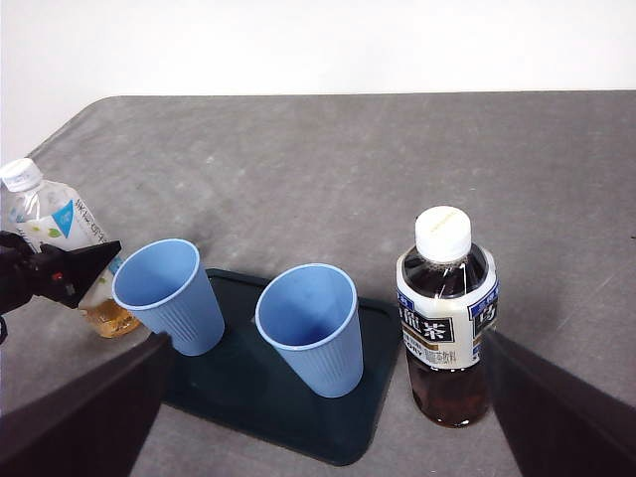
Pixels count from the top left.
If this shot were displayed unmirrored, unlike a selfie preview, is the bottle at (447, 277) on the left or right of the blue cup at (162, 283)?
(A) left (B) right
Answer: (B)
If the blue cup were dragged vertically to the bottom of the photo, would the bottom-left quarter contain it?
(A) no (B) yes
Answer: (B)
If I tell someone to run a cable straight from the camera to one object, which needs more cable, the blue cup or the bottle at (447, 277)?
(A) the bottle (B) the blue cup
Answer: (B)
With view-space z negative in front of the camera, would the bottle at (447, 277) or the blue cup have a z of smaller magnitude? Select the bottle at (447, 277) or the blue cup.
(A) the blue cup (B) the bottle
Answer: (B)
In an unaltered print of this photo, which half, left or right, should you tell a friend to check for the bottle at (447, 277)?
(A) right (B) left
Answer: (A)
